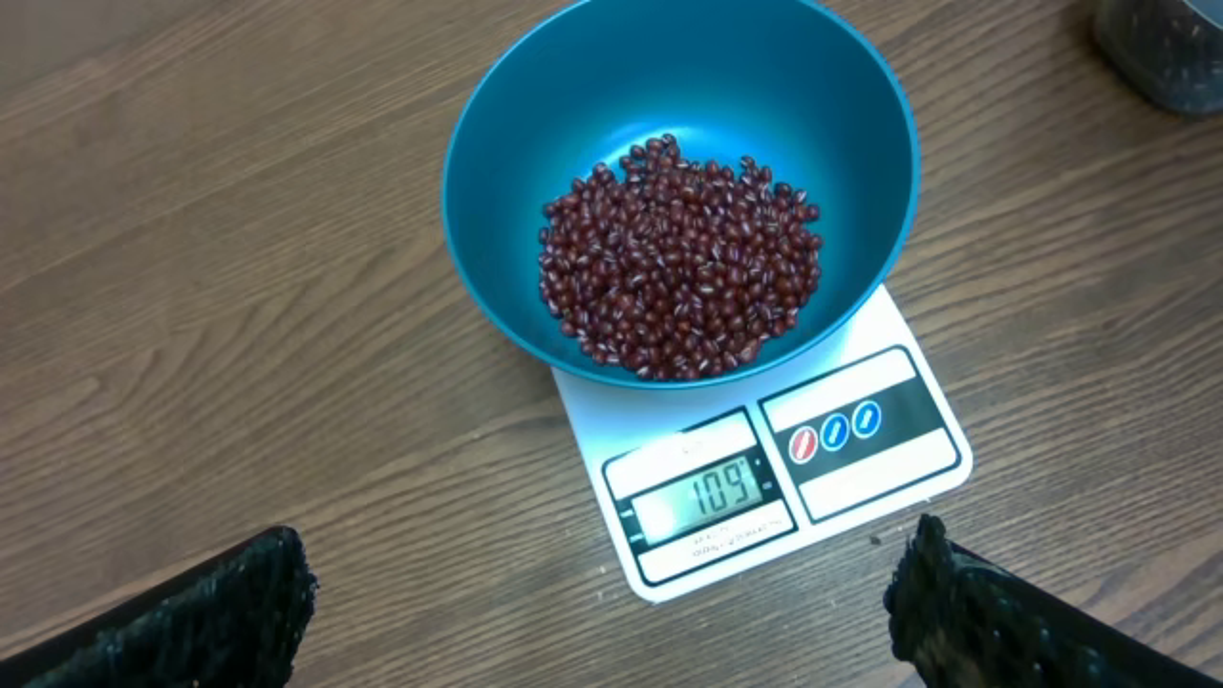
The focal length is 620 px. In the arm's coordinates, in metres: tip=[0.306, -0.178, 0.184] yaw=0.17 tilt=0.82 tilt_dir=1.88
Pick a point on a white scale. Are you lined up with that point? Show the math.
White scale: at (746, 467)
Where the gripper would land if lowered straight down: (669, 573)
Offset right in the picture ≈ 0.033 m
Offset up in the picture ≈ 0.043 m
Picture right, in the arm's axes = (cos(yaw), sin(yaw)) = (cos(0.17), sin(0.17)) = (0.986, 0.169)
Picture up, in the arm's axes = (-sin(yaw), cos(yaw)) = (-0.169, 0.986)
Move = offset right × picture right + offset up × picture up = 0.033 × (0.986, 0.169) + 0.043 × (-0.169, 0.986) = (0.025, 0.048) m
Target = tip + move = (0.306, -0.178) + (0.025, 0.048) = (0.331, -0.130) m
Length of the move = √(0.025² + 0.048²) = 0.054 m
Lined up (within 0.02 m)? 0.054 ≥ 0.02, so no
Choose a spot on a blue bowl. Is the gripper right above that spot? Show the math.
Blue bowl: at (753, 77)
Where the gripper would land if lowered straight down: (669, 573)
Offset right in the picture ≈ 0.043 m
Offset up in the picture ≈ 0.202 m
Picture right, in the arm's axes = (cos(yaw), sin(yaw)) = (cos(0.17), sin(0.17)) = (0.986, 0.169)
Picture up, in the arm's axes = (-sin(yaw), cos(yaw)) = (-0.169, 0.986)
Move = offset right × picture right + offset up × picture up = 0.043 × (0.986, 0.169) + 0.202 × (-0.169, 0.986) = (0.008, 0.206) m
Target = tip + move = (0.306, -0.178) + (0.008, 0.206) = (0.314, 0.028) m
Length of the move = √(0.008² + 0.206²) = 0.206 m
Lined up (within 0.02 m)? 0.206 ≥ 0.02, so no
